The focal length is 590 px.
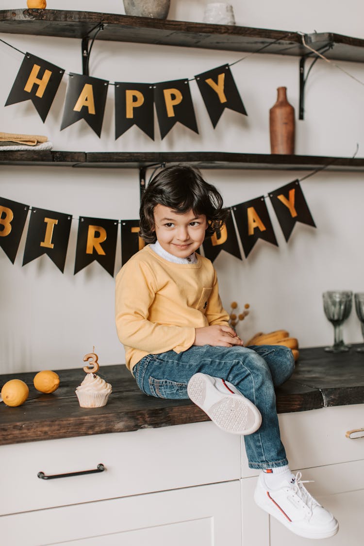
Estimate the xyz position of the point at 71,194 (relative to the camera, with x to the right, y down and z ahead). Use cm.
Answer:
(-35, -25, 187)

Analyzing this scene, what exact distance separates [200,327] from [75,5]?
109 cm

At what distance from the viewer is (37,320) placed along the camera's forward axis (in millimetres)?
1851

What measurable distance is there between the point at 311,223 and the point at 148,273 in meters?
0.74

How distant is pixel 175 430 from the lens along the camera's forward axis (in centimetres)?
138

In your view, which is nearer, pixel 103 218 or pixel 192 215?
pixel 192 215

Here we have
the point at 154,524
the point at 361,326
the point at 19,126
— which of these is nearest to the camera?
the point at 154,524

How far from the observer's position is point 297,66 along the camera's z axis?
84.0 inches

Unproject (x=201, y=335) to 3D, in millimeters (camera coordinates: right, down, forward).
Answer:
(49, 156, 1477)

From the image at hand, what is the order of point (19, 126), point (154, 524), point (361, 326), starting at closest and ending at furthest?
point (154, 524)
point (19, 126)
point (361, 326)

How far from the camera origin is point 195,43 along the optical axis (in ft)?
6.31

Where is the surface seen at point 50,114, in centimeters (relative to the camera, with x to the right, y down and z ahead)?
(-41, -49, 183)

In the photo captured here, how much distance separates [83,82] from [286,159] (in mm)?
678

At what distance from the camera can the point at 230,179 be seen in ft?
6.74

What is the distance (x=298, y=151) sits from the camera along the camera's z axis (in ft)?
7.04

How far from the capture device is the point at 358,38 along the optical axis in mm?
2156

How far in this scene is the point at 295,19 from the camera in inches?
82.8

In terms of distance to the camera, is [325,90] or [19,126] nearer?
[19,126]

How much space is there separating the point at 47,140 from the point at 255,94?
0.79 m

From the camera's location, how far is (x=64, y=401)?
1.47 metres

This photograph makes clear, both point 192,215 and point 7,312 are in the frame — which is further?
point 7,312

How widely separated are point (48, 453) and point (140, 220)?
676 millimetres

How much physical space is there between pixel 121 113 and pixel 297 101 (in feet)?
2.40
